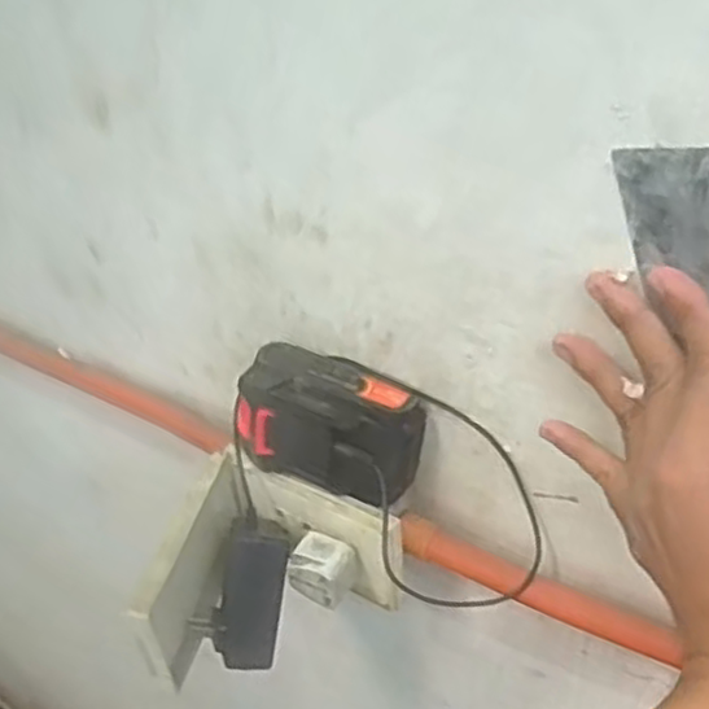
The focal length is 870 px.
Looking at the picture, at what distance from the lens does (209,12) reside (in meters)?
0.473

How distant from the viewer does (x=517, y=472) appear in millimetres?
496

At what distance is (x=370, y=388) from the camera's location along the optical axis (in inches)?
20.04

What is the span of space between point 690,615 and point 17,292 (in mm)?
640

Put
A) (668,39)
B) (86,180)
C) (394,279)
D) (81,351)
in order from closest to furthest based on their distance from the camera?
(668,39) → (394,279) → (86,180) → (81,351)

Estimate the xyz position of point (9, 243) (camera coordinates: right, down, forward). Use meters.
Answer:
(-0.291, -0.093, 0.734)

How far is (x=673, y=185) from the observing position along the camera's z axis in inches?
14.31

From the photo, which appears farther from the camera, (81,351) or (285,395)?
(81,351)

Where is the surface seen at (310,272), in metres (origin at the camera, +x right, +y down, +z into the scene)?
(-0.026, -0.047, 0.515)

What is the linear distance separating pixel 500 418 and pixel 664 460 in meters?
0.141

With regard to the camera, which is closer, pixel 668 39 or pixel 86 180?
pixel 668 39

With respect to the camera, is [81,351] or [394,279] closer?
[394,279]

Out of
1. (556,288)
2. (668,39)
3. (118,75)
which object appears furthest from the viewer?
(118,75)

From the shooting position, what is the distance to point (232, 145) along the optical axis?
1.676 feet

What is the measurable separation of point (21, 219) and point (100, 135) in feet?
0.508

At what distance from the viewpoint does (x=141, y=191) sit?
0.581m

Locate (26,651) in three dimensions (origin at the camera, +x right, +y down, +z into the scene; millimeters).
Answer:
(-706, 638, 1799)

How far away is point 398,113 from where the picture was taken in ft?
1.408

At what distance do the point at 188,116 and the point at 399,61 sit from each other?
160mm

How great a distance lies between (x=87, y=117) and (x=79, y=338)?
22.5 centimetres

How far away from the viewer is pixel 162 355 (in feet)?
2.222

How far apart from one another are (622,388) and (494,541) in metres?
0.176

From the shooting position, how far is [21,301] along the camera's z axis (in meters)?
0.785
